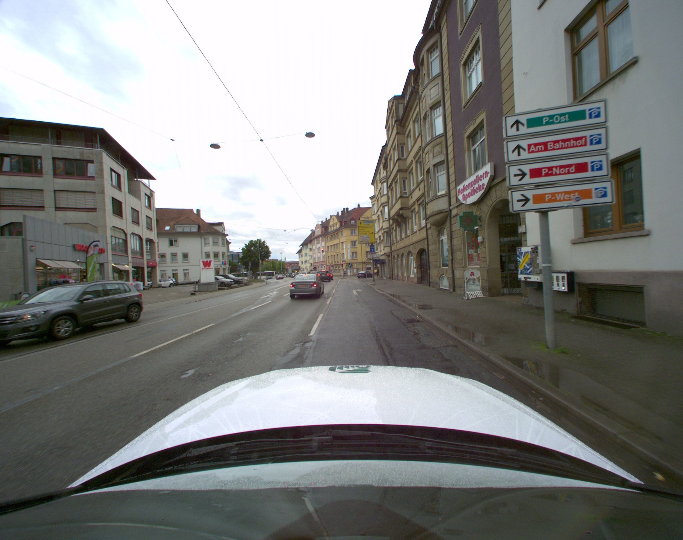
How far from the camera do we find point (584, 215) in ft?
20.9

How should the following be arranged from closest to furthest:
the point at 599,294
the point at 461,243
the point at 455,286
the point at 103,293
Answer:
the point at 599,294, the point at 103,293, the point at 461,243, the point at 455,286

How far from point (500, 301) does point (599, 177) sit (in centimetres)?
576

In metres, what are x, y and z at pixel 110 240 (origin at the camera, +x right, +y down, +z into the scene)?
(-23.54, -2.73, 25.45)

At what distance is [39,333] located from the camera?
6.79m

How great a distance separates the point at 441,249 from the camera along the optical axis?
15912 mm

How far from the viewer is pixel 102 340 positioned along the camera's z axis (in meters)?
6.60

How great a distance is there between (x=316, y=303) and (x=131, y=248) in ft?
103

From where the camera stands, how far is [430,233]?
1714 centimetres

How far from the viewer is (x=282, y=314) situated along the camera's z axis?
9151 mm

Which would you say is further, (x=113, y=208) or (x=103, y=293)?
(x=113, y=208)

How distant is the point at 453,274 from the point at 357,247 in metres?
59.1

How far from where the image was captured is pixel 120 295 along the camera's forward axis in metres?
9.35

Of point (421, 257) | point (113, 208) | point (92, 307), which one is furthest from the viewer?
point (113, 208)

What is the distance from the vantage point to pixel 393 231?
30.8 metres

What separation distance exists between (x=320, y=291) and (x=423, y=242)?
8643 millimetres

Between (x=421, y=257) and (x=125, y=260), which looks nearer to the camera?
(x=421, y=257)

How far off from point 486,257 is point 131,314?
1411 centimetres

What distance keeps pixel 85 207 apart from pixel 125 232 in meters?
4.64

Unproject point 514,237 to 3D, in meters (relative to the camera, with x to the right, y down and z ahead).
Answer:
(7.03, -1.27, 10.69)

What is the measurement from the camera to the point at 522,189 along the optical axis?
4380 mm

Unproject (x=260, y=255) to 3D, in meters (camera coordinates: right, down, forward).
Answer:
(-22.26, -3.43, 66.68)

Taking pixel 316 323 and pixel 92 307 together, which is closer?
pixel 316 323
